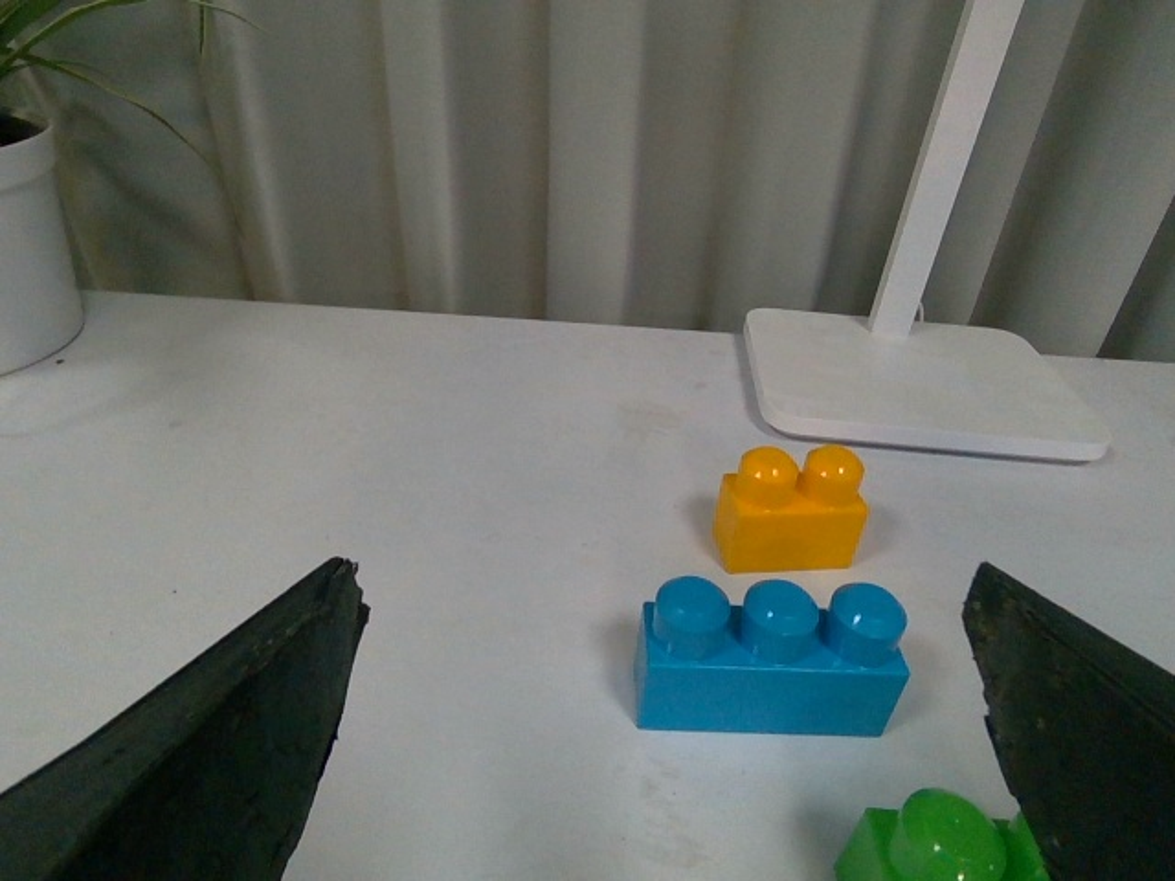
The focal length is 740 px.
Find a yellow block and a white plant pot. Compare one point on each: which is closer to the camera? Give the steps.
Yellow block: pixel (790, 512), depth ~ 33.9 cm
White plant pot: pixel (33, 248), depth ~ 46.9 cm
Depths: 33.9 < 46.9
Closer: yellow block
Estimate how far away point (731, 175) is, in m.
0.591
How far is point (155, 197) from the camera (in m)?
0.611
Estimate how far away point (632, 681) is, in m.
0.302
